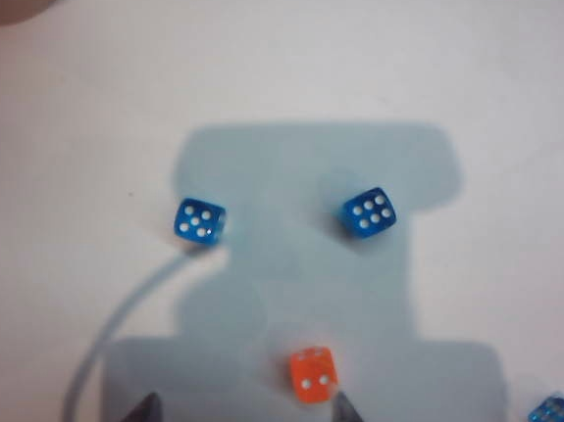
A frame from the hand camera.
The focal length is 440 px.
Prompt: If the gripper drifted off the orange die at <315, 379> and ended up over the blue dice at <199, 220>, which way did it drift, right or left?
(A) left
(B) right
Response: A

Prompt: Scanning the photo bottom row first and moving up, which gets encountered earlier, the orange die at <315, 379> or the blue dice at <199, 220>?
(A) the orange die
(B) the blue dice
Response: A

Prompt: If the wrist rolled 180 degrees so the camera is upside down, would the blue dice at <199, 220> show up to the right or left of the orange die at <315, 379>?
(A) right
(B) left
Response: A

